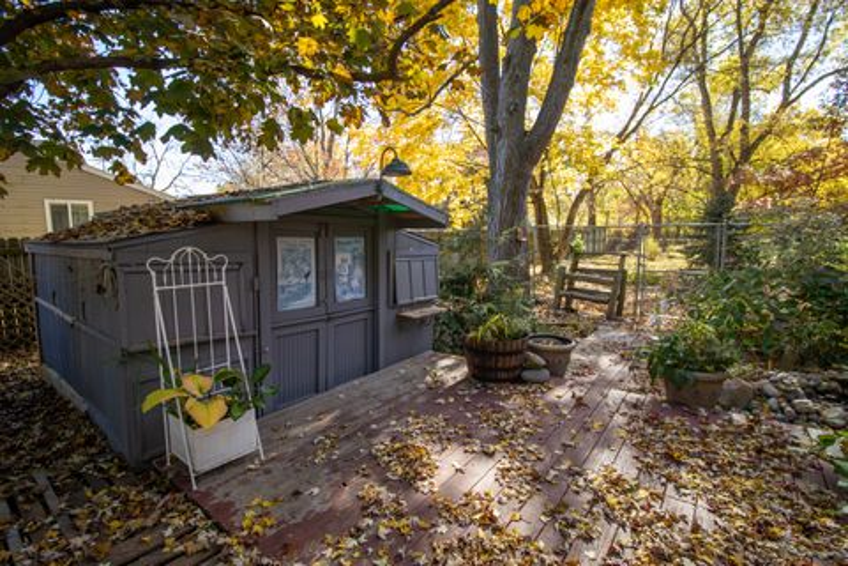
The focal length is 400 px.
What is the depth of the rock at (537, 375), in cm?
427.7
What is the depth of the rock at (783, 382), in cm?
380.9
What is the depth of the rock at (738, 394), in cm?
361.7
